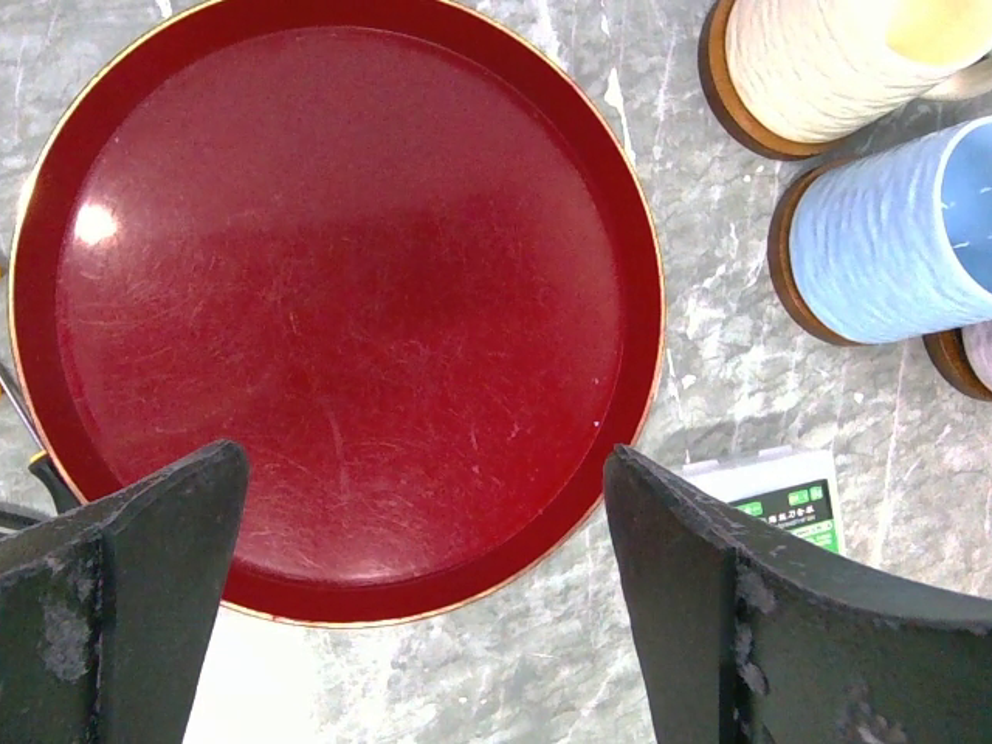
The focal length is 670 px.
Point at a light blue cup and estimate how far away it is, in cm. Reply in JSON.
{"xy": [983, 231], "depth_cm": 34.3}
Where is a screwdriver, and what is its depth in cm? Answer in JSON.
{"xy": [42, 468], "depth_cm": 29.2}
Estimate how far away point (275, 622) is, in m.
0.300
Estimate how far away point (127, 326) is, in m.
0.312
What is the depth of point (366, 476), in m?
0.332
